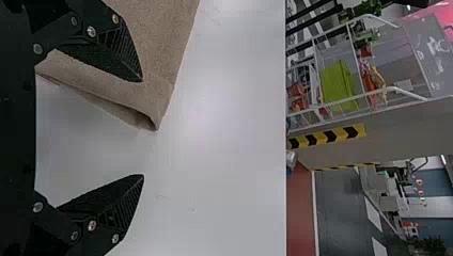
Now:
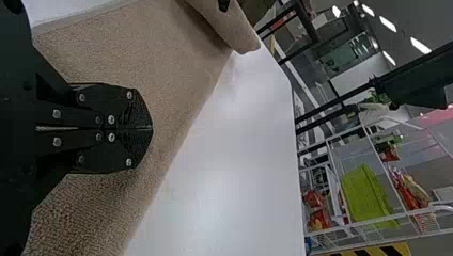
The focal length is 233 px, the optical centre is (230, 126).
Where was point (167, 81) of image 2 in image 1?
out of view
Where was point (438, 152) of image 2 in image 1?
[408, 49]
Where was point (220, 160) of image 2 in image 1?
[239, 20]
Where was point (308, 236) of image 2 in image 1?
[288, 116]
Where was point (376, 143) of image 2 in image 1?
[355, 40]
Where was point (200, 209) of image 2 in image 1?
[233, 40]
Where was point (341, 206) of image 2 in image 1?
[318, 98]
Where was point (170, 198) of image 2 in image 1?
[220, 31]
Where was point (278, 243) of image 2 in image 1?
[270, 73]
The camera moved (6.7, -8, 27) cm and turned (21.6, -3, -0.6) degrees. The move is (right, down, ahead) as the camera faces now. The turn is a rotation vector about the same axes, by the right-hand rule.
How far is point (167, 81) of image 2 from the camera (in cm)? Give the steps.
Match in image 1: out of view, so can't triangulate
Depth ~ 30.1 cm
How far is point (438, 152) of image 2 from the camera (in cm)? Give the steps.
Match in image 1: (408, 49)
Lens distortion: small
With the camera's turn undone = (408, 49) rotated by (-21.6, 3, 0.6) degrees = (419, 140)
Disparity in x = 419 - 438 = -19 px
Pixels from centre = 419 - 230 = 189 px
Depth = (focal length * move right - pixels from centre * move ahead) / disparity = (233 * 6.7 - 189 * 27) / (-19) = (1561.1 - 5103) / (-19) = -3541.9 / (-19) = 186.4 cm
